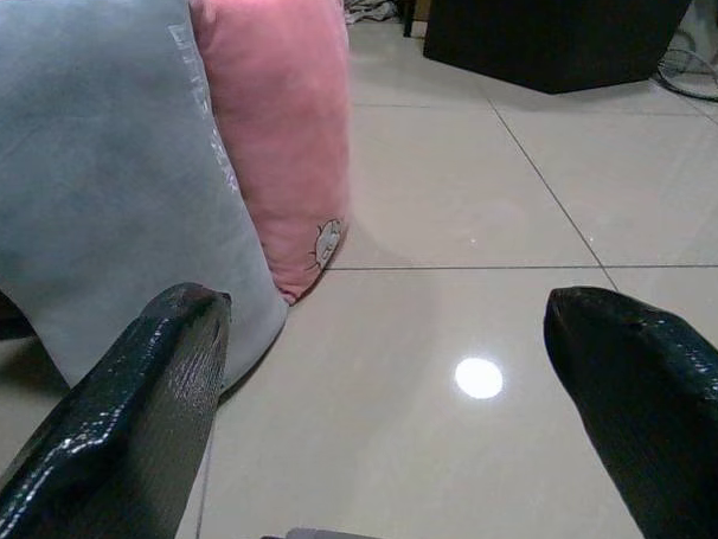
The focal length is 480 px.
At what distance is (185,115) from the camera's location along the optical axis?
391 millimetres

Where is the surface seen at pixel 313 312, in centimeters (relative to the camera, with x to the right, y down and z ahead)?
(-6.3, 5.8, 66.2)

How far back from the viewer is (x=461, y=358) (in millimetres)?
623

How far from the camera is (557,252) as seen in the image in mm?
796

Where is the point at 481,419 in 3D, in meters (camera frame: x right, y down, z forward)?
(0.140, 0.173, 0.559)

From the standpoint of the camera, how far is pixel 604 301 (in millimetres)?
87

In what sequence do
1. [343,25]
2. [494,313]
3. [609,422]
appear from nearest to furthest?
[609,422] → [343,25] → [494,313]

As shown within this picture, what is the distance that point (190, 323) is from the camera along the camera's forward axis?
7.8cm

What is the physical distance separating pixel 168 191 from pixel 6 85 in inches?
4.76

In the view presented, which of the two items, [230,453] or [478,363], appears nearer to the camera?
[230,453]

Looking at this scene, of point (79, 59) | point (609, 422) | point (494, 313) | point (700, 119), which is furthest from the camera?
point (700, 119)

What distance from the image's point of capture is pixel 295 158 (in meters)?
0.542

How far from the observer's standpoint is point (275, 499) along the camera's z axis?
1.564ft

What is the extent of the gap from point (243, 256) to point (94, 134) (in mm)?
187

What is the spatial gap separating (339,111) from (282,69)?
4.04 inches

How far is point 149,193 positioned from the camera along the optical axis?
0.371m

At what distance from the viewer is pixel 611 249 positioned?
81.1 centimetres

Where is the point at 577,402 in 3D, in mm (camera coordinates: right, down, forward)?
(43, 26, 96)

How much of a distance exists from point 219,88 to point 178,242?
0.160 m

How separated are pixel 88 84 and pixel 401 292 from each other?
0.480 meters

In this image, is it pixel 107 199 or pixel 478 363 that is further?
pixel 478 363

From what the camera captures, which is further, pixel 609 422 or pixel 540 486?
pixel 540 486
